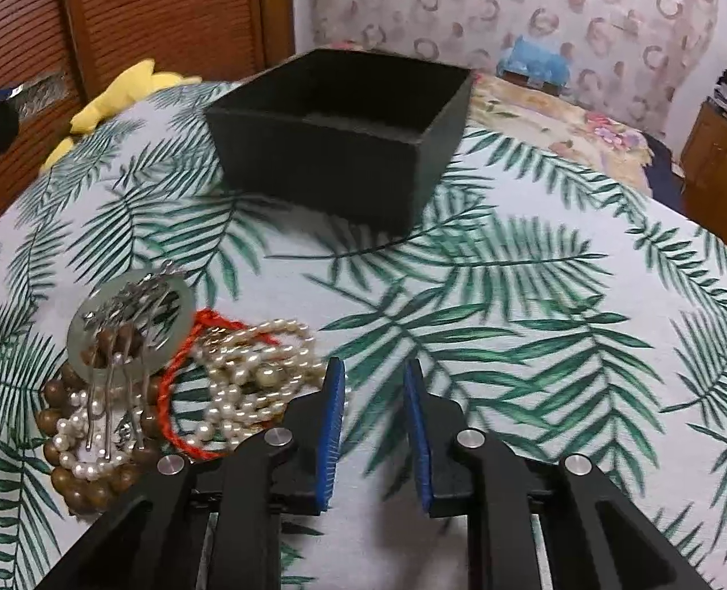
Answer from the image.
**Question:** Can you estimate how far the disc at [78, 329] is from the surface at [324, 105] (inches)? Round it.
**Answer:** The straight-line distance between the surface at [324, 105] and the disc at [78, 329] is 10 in.

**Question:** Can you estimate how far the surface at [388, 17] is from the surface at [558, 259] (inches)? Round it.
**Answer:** The straight-line distance between the surface at [558, 259] and the surface at [388, 17] is 83 in.

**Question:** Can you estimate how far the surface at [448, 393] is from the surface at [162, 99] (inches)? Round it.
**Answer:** The straight-line distance between the surface at [162, 99] and the surface at [448, 393] is 18 in.

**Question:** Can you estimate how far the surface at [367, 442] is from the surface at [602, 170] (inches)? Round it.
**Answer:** The straight-line distance between the surface at [602, 170] and the surface at [367, 442] is 40 in.

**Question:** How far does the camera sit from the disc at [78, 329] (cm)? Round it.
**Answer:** The disc at [78, 329] sits 13 cm from the camera.

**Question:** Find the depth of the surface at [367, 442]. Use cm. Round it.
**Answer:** The surface at [367, 442] lies at roughly 12 cm from the camera.

